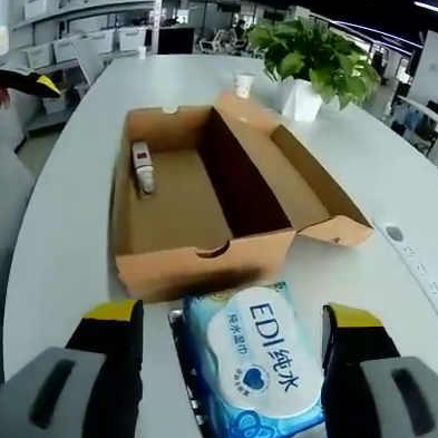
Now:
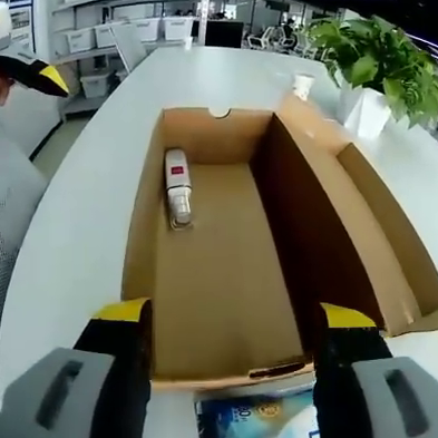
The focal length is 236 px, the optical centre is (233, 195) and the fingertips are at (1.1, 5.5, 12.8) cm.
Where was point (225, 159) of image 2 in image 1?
[178, 145]
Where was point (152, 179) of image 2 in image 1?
[125, 159]
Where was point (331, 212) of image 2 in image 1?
[259, 178]
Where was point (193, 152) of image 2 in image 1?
[152, 141]
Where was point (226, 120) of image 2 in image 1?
[176, 115]
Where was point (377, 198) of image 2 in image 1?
[305, 166]
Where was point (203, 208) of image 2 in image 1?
[162, 181]
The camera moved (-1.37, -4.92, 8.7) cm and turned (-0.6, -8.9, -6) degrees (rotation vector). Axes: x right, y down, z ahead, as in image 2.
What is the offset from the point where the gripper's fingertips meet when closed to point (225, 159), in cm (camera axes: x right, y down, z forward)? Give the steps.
Same point in image 1: (178, 145)
Lens distortion: too large to triangulate
Estimated depth ≈ 34.9 cm
Right of the camera = (x − centre x) × depth ÷ focal length = (225 − 233) × 34.9 ÷ 236 = -1.2 cm
Down from the camera = (y − centre y) × depth ÷ focal length = (159 − 195) × 34.9 ÷ 236 = -5.3 cm
Offset = (right, down, depth) − fingertips = (-1.2, -5.3, 34.9) − (1.1, 5.5, 12.8) = (-2.3, -10.8, 22.1) cm
Between the fingers? no
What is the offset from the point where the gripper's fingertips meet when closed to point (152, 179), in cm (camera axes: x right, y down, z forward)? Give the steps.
Same point in image 1: (125, 159)
Lens distortion: too large to triangulate
Estimated depth ≈ 22.0 cm
Right of the camera ≈ -7.9 cm
Down from the camera ≈ -1.5 cm
Offset = (right, down, depth) − fingertips = (-7.9, -1.5, 22.0) − (1.1, 5.5, 12.8) = (-9.0, -7.0, 9.2) cm
Between the fingers? no
